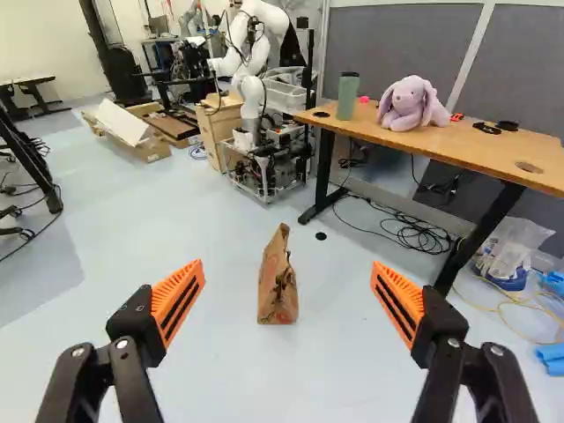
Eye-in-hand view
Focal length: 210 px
Tell me: pixel (181, 130) or the floor near (221, 379), which is nearer the camera? Answer: The floor near (221, 379).
Which of the desk near (493, 154) and pixel (426, 229) is the camera farther from? Answer: Pixel (426, 229).
